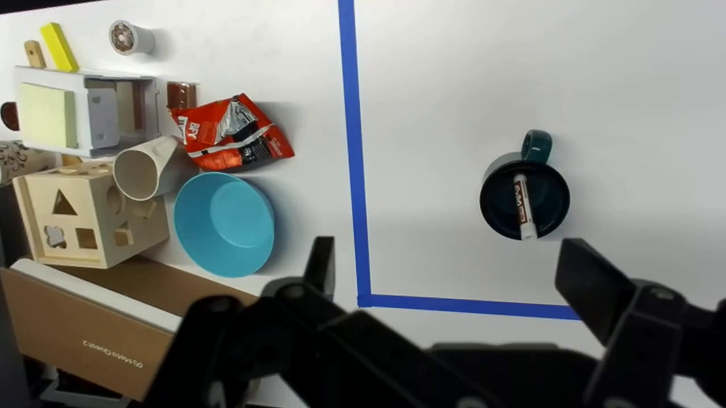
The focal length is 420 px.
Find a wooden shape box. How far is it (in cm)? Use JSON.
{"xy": [85, 215], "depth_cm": 65.2}
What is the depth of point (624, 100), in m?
0.53
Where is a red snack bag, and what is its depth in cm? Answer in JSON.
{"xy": [233, 133], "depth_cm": 61.2}
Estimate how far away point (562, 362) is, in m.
0.09
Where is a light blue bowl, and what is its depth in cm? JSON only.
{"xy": [241, 217], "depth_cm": 72.2}
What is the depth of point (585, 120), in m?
0.55
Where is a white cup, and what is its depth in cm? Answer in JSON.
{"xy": [139, 169], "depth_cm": 67.2}
